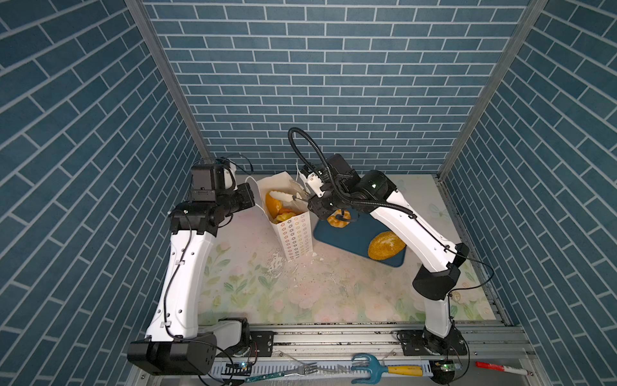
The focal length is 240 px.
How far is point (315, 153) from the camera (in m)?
0.495
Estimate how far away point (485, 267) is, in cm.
96.4
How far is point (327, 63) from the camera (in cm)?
85.8
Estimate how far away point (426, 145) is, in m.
1.145
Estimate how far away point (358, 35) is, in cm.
78.9
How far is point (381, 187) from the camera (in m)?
0.484
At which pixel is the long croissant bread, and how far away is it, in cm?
(285, 216), 81.3 cm
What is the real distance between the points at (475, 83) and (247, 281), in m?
1.158
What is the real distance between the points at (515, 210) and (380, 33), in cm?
75.2
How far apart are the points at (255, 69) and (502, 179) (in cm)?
99.2
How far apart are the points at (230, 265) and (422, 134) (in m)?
1.011
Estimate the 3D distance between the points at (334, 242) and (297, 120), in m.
0.553
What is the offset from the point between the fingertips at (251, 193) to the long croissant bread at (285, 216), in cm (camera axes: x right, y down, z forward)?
9.2, 7.8, 8.7
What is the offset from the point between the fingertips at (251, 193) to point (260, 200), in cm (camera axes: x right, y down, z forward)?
1.0, 2.5, 6.8
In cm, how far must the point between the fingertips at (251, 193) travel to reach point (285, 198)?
10.6
